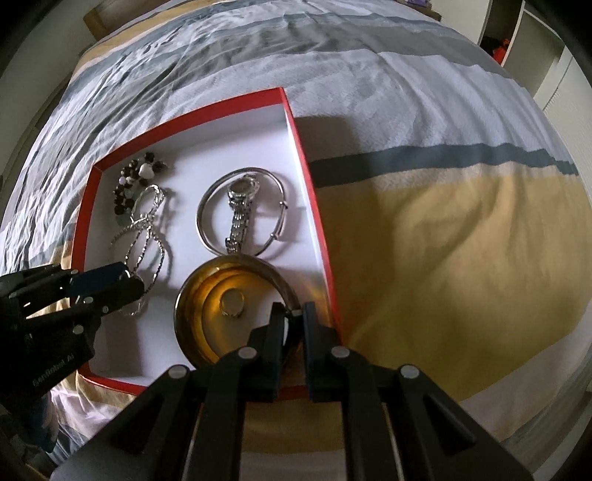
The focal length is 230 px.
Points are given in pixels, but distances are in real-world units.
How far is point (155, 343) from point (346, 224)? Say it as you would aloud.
Sixteen centimetres

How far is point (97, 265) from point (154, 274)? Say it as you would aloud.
Eight centimetres

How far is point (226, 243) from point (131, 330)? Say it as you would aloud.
Eleven centimetres

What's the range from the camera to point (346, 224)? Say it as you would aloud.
Fifteen centimetres

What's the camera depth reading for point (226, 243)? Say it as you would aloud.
Fifteen centimetres

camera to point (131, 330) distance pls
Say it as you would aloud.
Fourteen centimetres

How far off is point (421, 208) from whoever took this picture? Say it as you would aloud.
Fourteen centimetres

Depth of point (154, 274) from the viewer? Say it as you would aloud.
Fifteen centimetres

